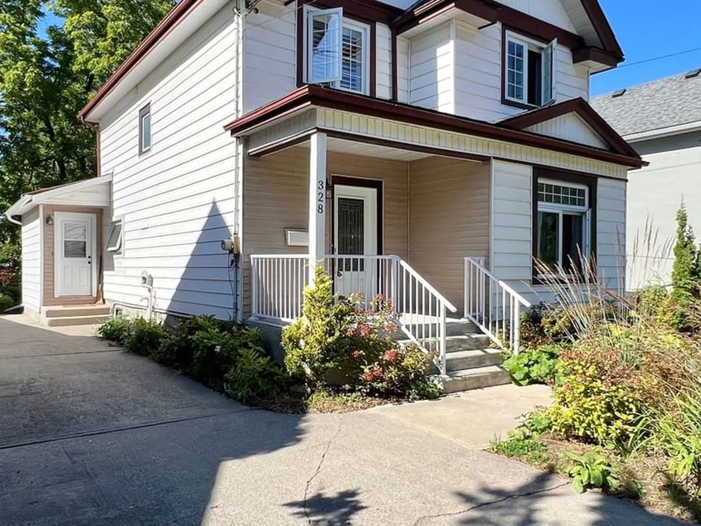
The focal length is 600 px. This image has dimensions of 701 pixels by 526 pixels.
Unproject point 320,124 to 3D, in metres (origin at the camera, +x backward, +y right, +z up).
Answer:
(-7.96, -0.41, 1.81)

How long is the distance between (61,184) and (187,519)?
21953 millimetres

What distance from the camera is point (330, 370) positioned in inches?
290

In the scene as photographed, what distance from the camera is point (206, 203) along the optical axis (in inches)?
405

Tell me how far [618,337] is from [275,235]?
219 inches

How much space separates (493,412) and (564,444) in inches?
53.1

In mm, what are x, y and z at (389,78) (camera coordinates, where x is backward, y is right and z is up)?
(-11264, 709, 3418)

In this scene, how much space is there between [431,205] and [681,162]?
11.0 m

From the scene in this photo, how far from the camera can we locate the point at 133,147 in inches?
552

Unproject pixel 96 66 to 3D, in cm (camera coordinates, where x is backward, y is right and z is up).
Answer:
(-2066, -873, 668)

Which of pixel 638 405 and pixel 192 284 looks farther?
pixel 192 284

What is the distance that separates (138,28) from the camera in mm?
21886

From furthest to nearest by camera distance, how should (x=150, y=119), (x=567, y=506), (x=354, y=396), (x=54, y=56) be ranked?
(x=54, y=56)
(x=150, y=119)
(x=354, y=396)
(x=567, y=506)

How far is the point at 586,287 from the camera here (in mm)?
6530

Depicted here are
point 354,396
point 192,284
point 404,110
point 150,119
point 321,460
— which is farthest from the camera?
point 150,119

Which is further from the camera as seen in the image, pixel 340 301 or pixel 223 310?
pixel 223 310

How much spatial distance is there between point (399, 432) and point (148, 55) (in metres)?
9.86

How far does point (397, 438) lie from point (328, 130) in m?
4.20

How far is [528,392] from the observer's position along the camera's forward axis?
309 inches

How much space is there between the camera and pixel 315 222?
25.7 ft

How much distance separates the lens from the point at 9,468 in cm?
488

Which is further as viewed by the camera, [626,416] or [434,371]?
[434,371]

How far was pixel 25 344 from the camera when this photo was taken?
11.4 meters
